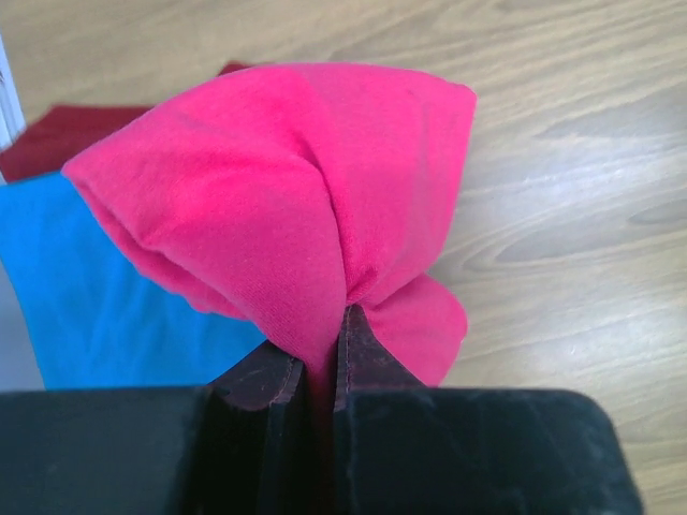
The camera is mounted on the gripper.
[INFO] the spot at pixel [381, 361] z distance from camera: 9.0 centimeters
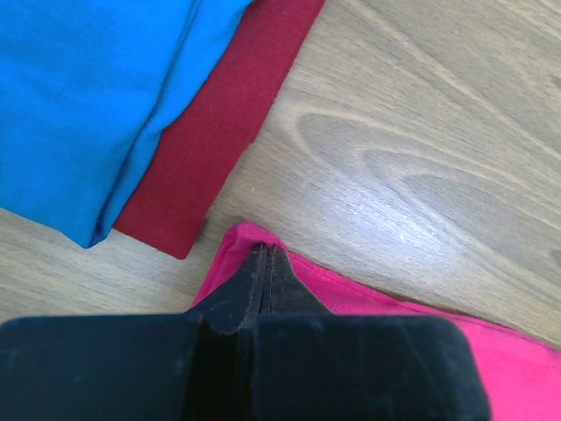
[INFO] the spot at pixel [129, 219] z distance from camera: 12.9 centimeters
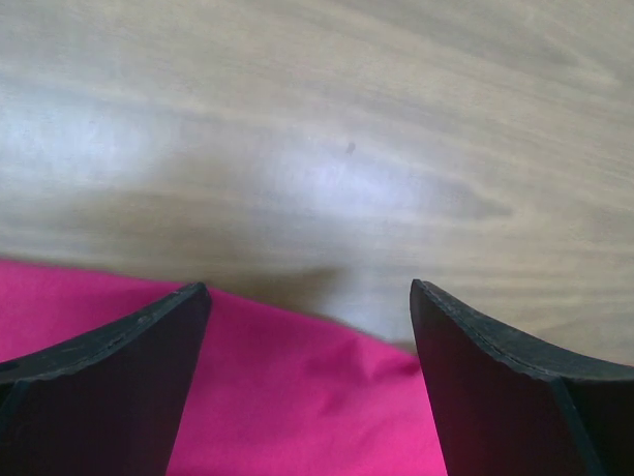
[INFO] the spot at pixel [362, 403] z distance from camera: 18.2 centimeters
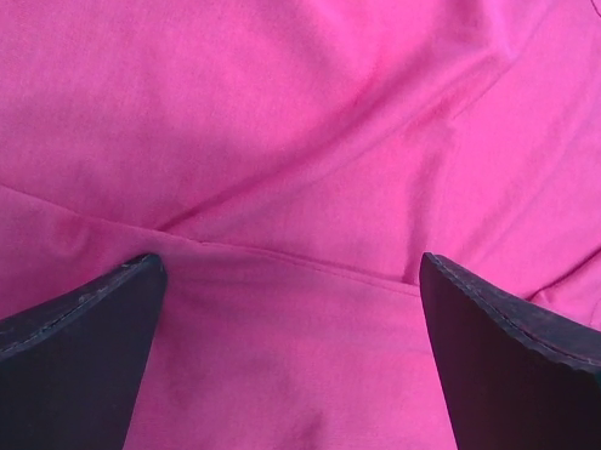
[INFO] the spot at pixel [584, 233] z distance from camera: 27.2 centimeters
